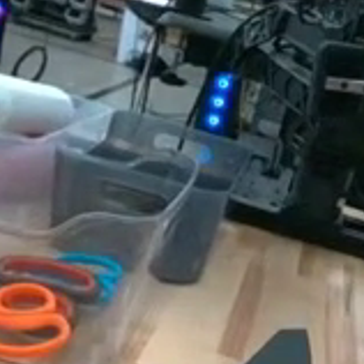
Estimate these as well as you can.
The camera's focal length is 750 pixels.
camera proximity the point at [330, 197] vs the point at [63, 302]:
the point at [63, 302]
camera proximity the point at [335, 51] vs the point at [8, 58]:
the point at [335, 51]
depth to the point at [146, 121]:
666 millimeters
